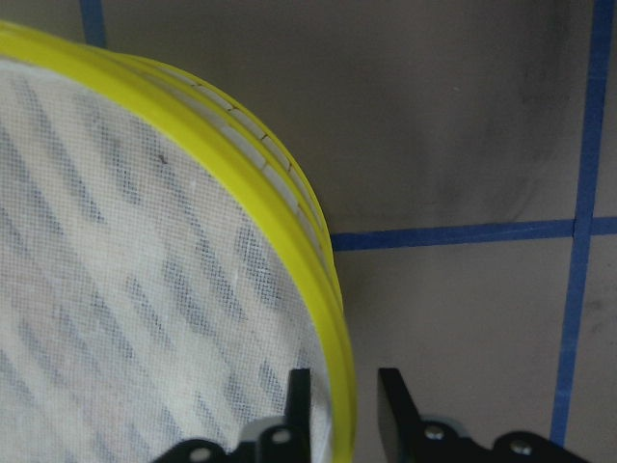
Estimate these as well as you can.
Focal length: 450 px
Question: What's the distance from my viewpoint to point (425,113)? (Unit: metres)
Answer: 0.221 m

Question: depth of point (488,321)
(Unit: metres)
Answer: 0.252 m

Question: Find the distance between point (237,356) and the camera. (Unit: metres)
Answer: 0.174 m

Question: Roughly how far is point (425,113) from point (200,266) in the actual scene? (Unit: metres)
Answer: 0.133 m

Question: What's the z-distance of point (200,266) from the camera? (Unit: metres)
Answer: 0.168 m

